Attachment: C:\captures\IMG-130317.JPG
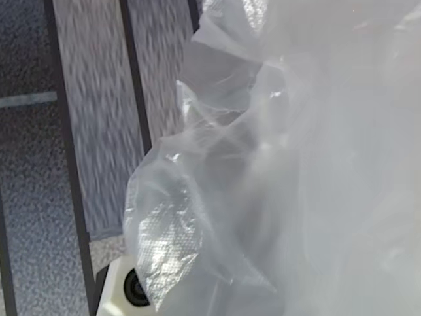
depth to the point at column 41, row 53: 656 mm
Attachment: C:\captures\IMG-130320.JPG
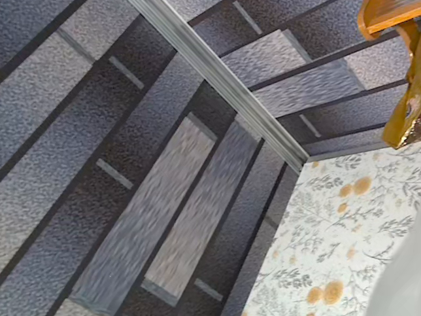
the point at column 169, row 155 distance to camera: 893 mm
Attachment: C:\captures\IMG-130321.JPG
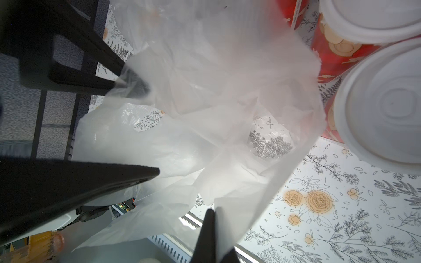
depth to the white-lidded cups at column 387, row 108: 100 mm
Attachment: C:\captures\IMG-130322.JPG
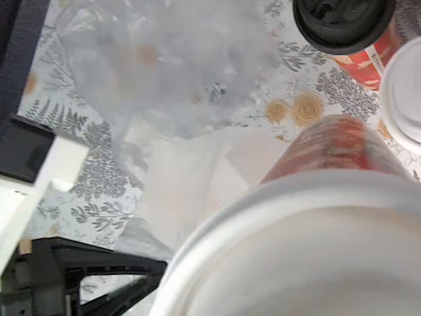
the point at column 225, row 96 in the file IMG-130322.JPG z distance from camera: 583 mm
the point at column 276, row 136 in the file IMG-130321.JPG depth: 292 mm
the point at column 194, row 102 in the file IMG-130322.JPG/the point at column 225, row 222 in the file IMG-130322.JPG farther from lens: the point at column 194, row 102 in the file IMG-130322.JPG
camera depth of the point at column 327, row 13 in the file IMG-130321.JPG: 126 mm
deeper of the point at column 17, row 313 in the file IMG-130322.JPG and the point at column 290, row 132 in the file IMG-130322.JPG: the point at column 290, row 132 in the file IMG-130322.JPG
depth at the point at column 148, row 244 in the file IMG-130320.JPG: 850 mm
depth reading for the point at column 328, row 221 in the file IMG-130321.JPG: 262 mm
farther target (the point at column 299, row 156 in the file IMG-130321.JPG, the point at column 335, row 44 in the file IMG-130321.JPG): the point at column 299, row 156 in the file IMG-130321.JPG
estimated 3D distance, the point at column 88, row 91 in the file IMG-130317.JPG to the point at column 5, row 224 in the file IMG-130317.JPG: 178 mm
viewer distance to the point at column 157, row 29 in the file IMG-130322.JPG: 612 mm
